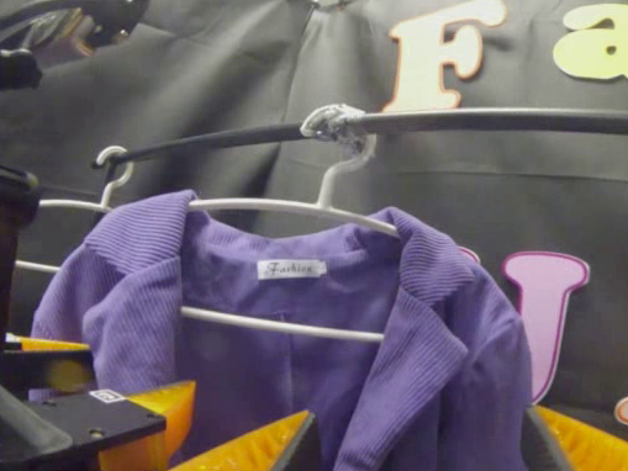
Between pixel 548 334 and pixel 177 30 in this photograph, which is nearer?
pixel 548 334

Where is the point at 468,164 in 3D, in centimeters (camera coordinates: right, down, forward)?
(25.3, -13.8, 61.4)

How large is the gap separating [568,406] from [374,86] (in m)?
0.787

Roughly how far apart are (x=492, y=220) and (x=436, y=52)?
0.444 m

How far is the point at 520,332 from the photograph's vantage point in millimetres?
281

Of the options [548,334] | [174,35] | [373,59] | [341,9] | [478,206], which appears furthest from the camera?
[341,9]

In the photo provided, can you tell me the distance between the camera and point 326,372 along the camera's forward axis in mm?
282

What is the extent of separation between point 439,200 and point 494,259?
0.151 m

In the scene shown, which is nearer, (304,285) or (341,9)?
(304,285)

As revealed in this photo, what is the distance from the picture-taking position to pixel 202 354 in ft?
0.876

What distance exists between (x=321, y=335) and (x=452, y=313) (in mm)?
102

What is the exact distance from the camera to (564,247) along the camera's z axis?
1.567 ft

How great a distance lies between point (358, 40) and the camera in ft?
2.937

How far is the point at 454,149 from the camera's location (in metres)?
0.639

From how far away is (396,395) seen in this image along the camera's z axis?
24.7 centimetres

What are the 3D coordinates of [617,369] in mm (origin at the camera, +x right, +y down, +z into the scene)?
(398, 210, 387)

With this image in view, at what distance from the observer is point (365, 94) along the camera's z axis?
31.79 inches

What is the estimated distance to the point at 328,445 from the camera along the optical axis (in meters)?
0.271

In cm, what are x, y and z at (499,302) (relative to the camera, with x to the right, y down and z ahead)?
(14.9, 6.3, 29.1)

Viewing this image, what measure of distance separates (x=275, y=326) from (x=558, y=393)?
0.437 meters

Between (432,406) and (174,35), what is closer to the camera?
(432,406)

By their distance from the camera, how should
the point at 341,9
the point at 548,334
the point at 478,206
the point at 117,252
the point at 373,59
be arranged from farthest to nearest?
the point at 341,9, the point at 373,59, the point at 478,206, the point at 548,334, the point at 117,252

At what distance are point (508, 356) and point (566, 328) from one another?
0.872ft
